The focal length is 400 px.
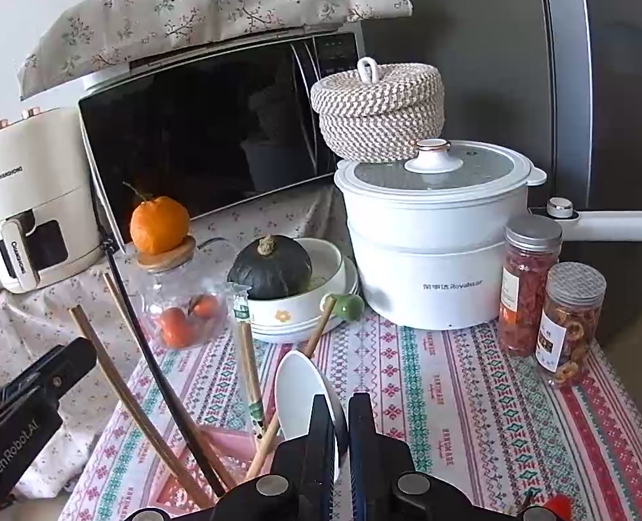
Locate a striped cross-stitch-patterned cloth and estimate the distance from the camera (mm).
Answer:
(472,419), 343 mm

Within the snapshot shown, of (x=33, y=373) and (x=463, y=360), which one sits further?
(x=463, y=360)

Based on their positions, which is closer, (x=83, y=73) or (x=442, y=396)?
(x=442, y=396)

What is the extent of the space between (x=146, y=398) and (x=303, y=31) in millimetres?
576

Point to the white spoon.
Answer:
[301, 392]

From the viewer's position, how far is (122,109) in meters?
0.505

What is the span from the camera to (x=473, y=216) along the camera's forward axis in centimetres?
37.2

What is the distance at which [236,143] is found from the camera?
60.8 centimetres

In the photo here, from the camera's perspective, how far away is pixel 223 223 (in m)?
0.674

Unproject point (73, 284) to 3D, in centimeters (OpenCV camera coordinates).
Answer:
(-42.9, 3.1, 60.4)

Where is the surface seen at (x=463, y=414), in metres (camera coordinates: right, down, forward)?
(0.137, 0.147, 0.351)

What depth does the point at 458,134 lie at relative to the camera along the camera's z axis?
730 mm

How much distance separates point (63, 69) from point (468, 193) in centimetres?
51.5

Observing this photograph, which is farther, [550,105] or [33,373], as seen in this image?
[550,105]

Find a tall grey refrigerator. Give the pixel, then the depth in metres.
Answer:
[472, 6], 0.555 metres

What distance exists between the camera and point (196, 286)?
21.57 inches

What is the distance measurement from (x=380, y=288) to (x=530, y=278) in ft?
0.571

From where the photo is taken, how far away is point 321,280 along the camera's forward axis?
0.503 m

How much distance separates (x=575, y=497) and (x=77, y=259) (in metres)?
0.759

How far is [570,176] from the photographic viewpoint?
0.517 meters
